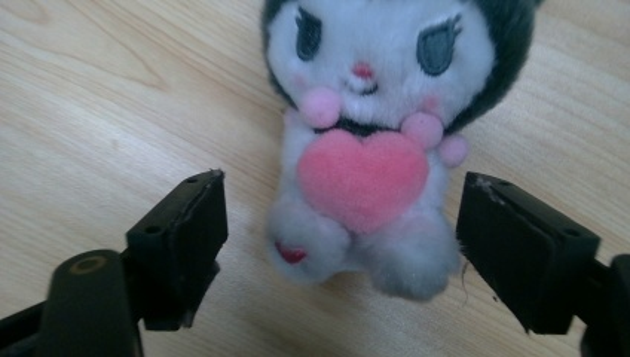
The camera defines the axes x forward, y right, z down. What's the position of the plush toy relative to it in inches?

(2.9, 0.7, -1.0)

What is the camera-relative position of the pink heart, in inches, with the axes x forward, y right, z down?

(3.0, 0.4, 0.0)

